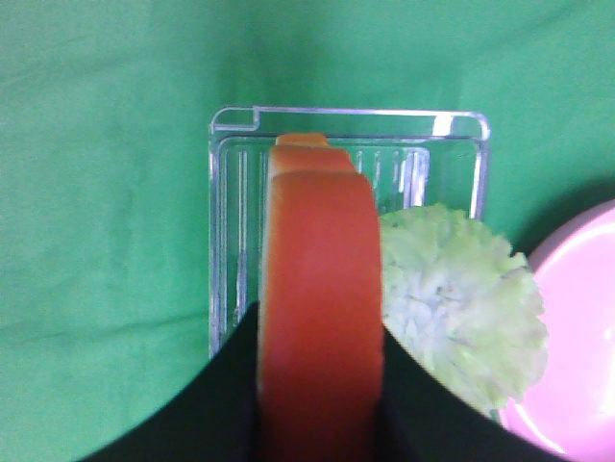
How far are pixel [284, 260] and pixel [63, 423] from each other? Answer in cm. A rough figure will do. Say it as you would aloud.
Twenty-six centimetres.

How far are pixel [467, 189] and pixel [580, 23] from each other? Answer in cm. A rough figure will do. Say it as you would aloud.
Twelve centimetres.

How far are pixel [225, 413] and pixel [494, 276] from each other? Answer in cm. A rough figure will do. Say it as you would aloud.
Nineteen centimetres.

